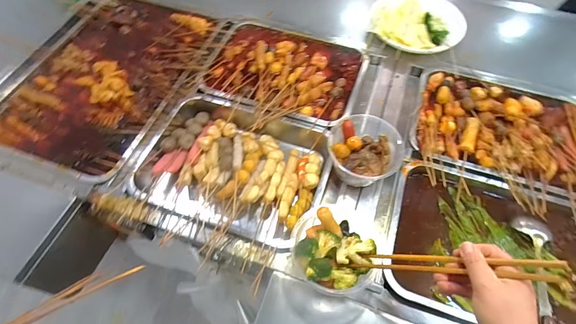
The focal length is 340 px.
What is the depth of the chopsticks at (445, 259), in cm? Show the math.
Opposite edges: (350, 264), (569, 265)
Real span ≈ 30.4 cm
Span in pixels = √((569 − 350)² + (265 − 264)²) = 219 px
Depth = focal length × real span ÷ span in pixels = 340 × 30.4 ÷ 219 = 47.2 cm
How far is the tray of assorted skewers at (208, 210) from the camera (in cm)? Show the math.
Opposite edges: (150, 139), (320, 199)
Real span ≈ 40.0 cm
Span in pixels = √((320 − 150)² + (199 − 139)²) = 180 px
Depth = focal length × real span ÷ span in pixels = 340 × 40.0 ÷ 180 = 75.6 cm
